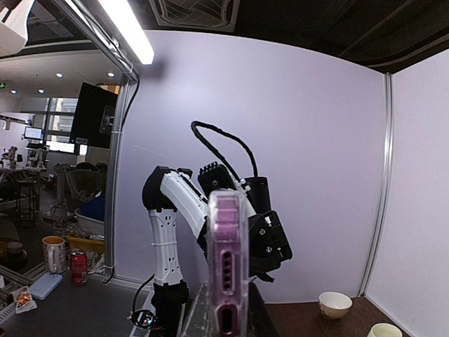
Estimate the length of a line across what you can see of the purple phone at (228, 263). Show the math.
Real size ≈ 1.1 cm
Edge pixels: (208, 263), (248, 263)
Size in the image = 248 - 208 = 40 px
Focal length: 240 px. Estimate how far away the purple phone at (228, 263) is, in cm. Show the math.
Distance from the camera = focal length * real size / size in the image = 240 * 1.1 / 40 = 6.6 cm
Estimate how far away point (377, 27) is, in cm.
215.1
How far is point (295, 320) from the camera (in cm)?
62.7
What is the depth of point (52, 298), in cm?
50.2
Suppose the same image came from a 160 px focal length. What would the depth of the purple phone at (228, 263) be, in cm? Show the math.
Distance from the camera = focal length * real size / size in the image = 160 * 1.1 / 40 = 4.4 cm
